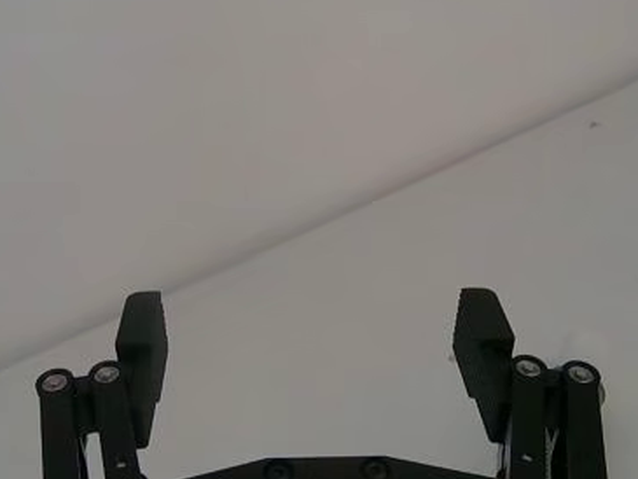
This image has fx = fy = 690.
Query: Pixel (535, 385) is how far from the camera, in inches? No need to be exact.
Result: 6 inches
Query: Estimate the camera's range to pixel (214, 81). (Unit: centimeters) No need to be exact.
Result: 41 centimeters
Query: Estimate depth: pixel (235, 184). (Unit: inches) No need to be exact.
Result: 18 inches
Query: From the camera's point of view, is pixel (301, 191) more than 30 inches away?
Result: no
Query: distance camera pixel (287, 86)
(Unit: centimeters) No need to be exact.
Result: 44 centimeters
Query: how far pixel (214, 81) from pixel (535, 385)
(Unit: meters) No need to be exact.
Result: 0.31 meters
